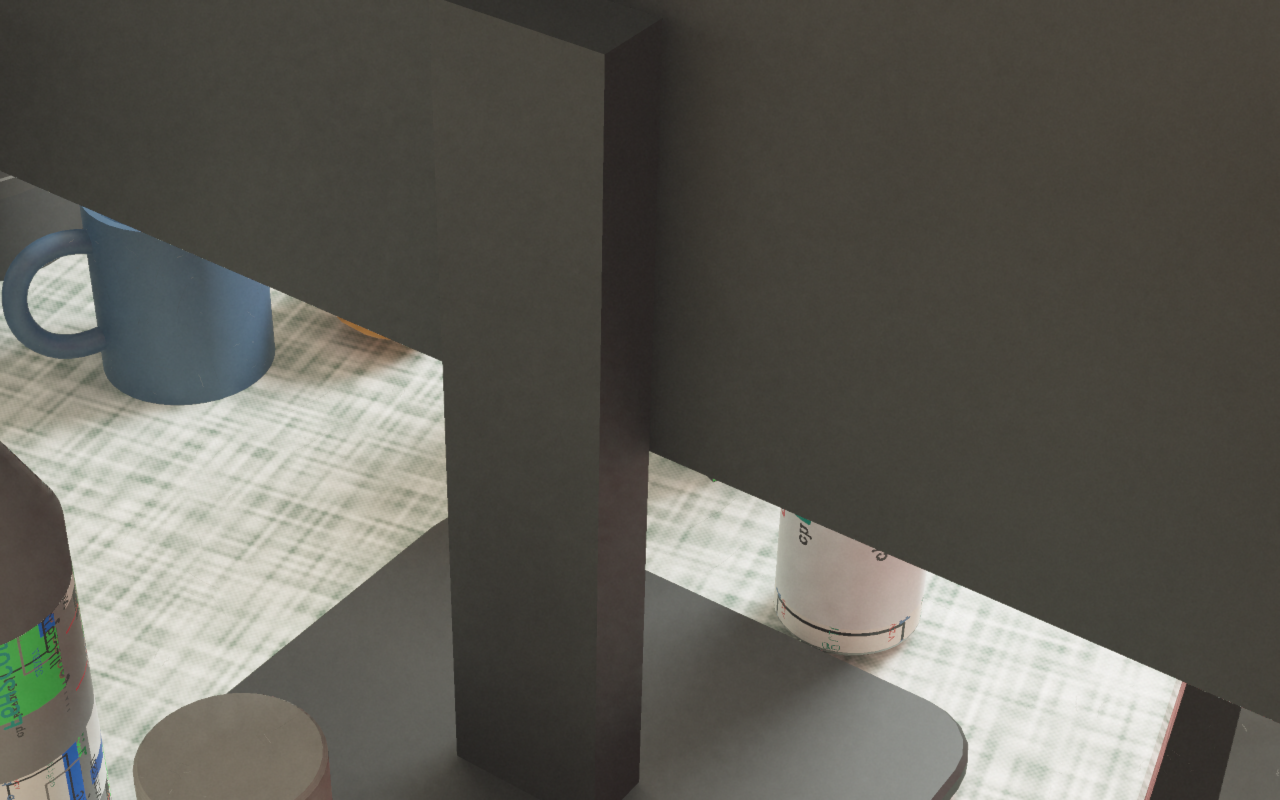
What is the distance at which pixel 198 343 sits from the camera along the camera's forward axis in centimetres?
87.3

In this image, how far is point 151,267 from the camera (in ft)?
2.788

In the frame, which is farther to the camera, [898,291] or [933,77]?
[898,291]

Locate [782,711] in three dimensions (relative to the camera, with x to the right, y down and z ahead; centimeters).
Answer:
(4.8, 10.4, 73.8)

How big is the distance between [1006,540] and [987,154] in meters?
0.110

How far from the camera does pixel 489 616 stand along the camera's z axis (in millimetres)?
671

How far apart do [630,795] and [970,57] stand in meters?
0.296

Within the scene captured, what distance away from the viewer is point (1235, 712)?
143.9 cm

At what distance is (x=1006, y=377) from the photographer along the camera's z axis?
0.546 metres

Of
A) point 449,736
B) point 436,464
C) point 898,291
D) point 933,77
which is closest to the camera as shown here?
point 933,77

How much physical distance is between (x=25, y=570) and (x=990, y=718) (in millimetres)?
330

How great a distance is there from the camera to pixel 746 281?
581mm

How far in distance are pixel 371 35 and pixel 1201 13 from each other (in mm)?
247

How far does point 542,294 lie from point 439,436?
29.4 cm

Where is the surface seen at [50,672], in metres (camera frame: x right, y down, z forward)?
(-0.168, 0.078, 0.628)

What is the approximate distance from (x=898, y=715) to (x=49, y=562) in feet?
0.941

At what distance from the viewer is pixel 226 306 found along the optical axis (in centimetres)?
87.1

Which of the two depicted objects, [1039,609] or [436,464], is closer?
[1039,609]

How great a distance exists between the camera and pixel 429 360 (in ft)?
3.011

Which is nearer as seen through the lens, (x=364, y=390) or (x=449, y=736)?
(x=449, y=736)

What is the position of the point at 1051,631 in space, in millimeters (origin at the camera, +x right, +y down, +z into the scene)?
(147, 83, 789)

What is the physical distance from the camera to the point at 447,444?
2.110 feet

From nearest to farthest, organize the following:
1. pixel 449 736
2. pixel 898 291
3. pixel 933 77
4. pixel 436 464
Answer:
pixel 933 77, pixel 898 291, pixel 449 736, pixel 436 464
